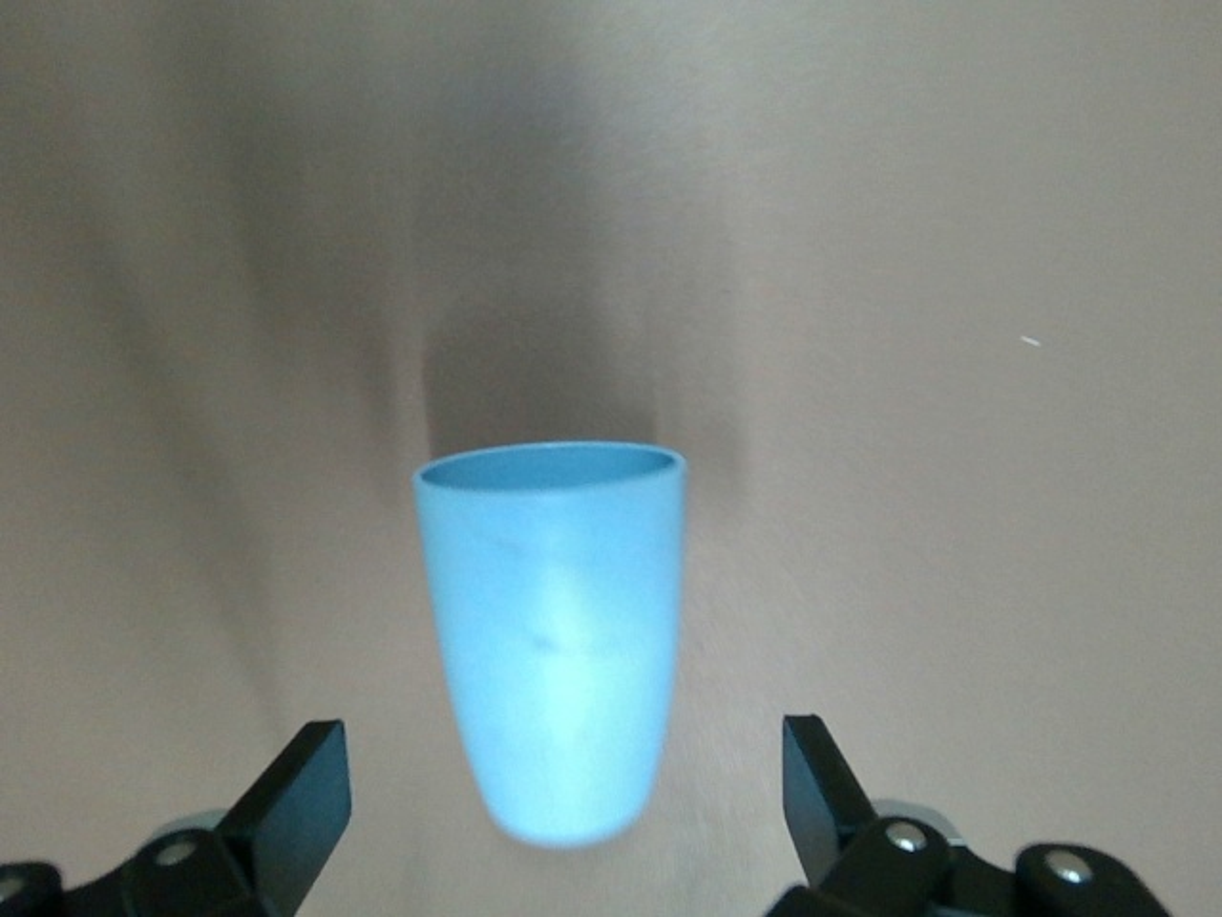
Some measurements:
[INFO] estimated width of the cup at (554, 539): 6.2 centimetres
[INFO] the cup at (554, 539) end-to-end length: 11.1 centimetres
